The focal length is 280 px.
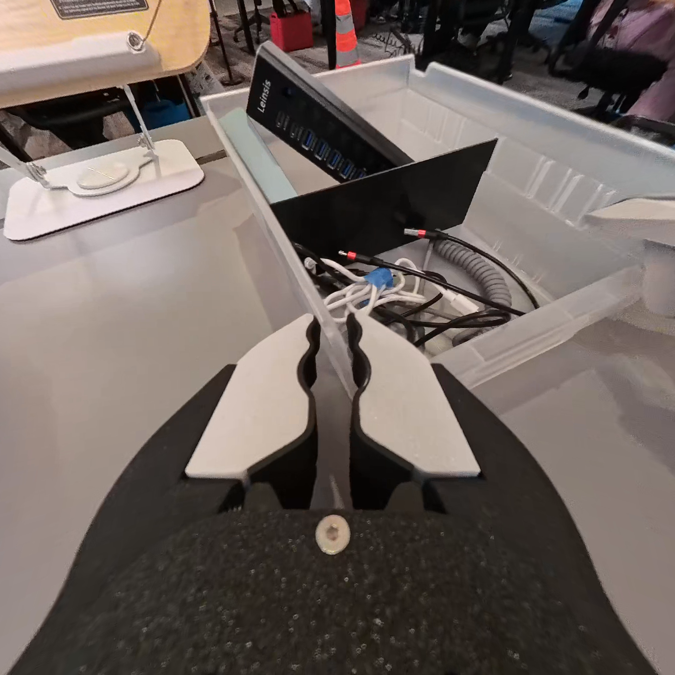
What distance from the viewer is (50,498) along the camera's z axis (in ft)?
0.541

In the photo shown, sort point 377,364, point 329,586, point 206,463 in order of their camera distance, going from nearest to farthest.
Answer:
point 329,586 < point 206,463 < point 377,364

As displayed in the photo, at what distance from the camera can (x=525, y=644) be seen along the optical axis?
38mm

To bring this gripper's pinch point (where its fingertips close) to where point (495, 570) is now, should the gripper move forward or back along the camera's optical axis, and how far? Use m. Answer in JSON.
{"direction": "back", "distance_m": 0.098}

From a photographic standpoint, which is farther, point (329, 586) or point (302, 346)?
point (302, 346)

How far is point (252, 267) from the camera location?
26.9 cm

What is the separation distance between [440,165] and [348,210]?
7.6cm

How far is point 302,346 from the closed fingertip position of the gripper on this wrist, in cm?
4.5

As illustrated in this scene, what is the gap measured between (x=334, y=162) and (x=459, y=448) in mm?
245

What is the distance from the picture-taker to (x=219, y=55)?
3.341m

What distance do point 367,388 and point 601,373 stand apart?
20.1cm

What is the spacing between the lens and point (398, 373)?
90 millimetres

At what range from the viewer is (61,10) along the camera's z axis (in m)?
0.228

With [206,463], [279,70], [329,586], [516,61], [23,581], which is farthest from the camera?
[516,61]

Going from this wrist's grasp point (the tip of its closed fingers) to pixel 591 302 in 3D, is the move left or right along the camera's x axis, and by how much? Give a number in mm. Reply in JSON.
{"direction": "right", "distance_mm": 143}

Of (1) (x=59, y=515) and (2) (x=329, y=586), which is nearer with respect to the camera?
(2) (x=329, y=586)

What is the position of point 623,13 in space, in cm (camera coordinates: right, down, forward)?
(119.5, -135.4, 118.2)

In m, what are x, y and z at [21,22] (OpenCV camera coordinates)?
(-0.248, -0.247, 0.222)

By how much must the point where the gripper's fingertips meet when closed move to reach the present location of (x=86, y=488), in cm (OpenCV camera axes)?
(-14.6, 9.9, 2.4)

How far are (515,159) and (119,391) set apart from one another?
13.64 inches

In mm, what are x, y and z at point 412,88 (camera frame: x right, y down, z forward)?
(79, -260, 295)

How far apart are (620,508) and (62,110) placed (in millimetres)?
2056

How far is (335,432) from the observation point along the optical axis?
178 mm

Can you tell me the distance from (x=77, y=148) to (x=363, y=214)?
219.9cm

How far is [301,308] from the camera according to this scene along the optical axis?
0.238 metres

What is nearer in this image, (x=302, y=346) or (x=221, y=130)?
(x=302, y=346)

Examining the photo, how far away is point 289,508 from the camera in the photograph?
0.156 metres
